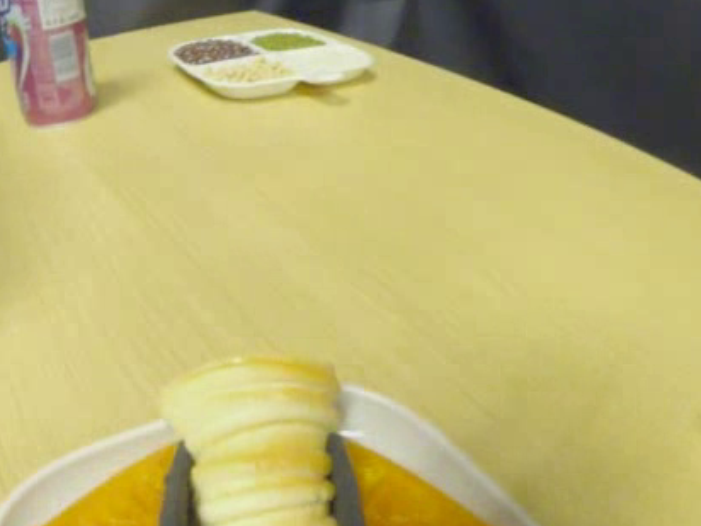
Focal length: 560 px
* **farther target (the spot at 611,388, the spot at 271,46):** spot at 271,46
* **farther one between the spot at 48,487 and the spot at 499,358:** spot at 499,358
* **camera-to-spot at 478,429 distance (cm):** 18.8
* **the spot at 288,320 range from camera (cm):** 22.3
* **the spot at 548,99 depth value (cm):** 78.8
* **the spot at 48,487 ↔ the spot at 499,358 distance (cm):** 17.2
